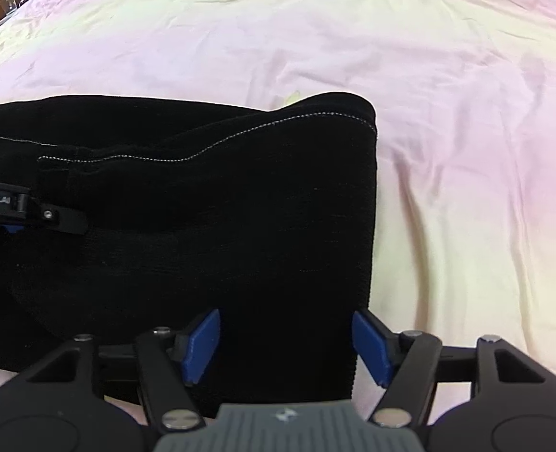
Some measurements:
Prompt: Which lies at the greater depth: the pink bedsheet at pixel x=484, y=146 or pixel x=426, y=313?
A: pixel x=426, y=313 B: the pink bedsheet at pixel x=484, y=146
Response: B

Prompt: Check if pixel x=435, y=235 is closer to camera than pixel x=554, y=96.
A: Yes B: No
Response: A

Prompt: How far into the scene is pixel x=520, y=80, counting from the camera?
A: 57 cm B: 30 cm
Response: B

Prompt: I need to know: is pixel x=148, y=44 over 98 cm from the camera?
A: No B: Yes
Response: A

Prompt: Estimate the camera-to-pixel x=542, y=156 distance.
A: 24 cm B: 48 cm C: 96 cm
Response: A

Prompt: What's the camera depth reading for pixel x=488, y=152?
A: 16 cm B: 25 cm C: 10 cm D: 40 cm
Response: B

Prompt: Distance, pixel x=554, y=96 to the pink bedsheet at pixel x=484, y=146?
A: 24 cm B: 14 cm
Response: B

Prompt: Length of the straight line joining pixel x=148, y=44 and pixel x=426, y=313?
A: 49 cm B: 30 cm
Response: A

